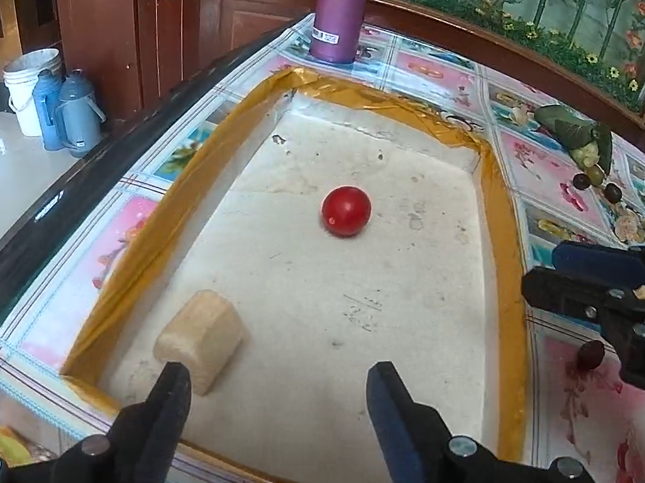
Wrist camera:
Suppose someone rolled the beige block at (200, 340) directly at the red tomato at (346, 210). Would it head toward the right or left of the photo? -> right
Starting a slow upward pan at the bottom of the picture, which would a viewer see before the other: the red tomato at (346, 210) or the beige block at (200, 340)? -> the beige block
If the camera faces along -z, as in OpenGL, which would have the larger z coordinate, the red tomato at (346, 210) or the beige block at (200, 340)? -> the beige block
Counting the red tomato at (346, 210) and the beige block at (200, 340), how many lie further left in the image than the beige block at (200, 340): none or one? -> none
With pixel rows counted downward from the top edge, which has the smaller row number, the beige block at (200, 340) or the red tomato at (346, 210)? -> the red tomato
